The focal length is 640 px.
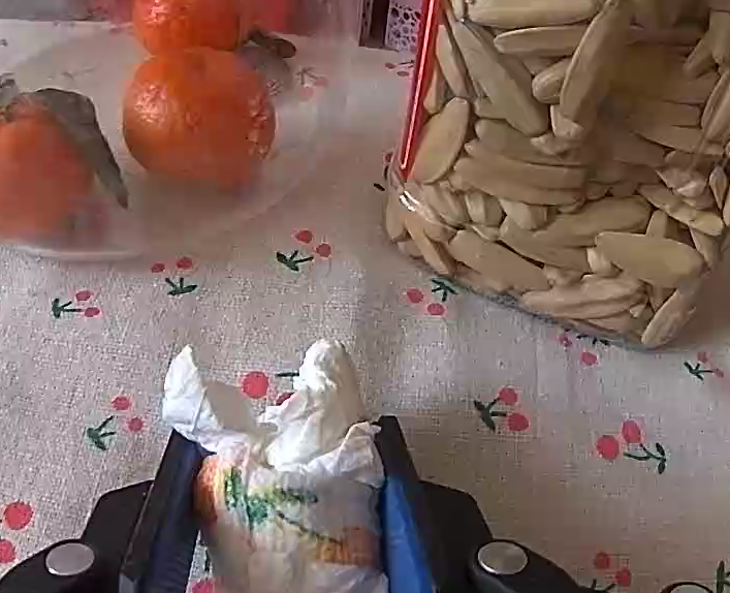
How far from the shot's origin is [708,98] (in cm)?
10.7

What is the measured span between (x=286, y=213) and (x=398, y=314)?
4.1cm

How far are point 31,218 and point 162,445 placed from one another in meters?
0.07

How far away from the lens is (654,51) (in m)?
0.10

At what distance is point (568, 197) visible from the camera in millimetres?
132

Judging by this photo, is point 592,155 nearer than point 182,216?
Yes

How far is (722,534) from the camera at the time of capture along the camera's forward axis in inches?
4.91

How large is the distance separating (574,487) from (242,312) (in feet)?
0.28

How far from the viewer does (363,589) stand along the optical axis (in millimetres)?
93

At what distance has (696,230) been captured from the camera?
0.13 meters

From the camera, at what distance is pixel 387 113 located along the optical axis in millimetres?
195

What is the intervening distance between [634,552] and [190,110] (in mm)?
142

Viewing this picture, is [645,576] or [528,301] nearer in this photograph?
[645,576]

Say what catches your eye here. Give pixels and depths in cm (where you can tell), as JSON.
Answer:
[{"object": "glass teapot", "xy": [115, 14]}, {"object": "tissue wad", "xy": [300, 521], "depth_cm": 9.3}]

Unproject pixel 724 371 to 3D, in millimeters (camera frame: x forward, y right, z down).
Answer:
(151, 97, 20)

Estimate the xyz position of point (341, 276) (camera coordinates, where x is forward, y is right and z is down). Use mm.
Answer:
(155, -6, -5)

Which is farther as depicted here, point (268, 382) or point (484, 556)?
point (268, 382)

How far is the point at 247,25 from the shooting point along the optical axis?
0.13m
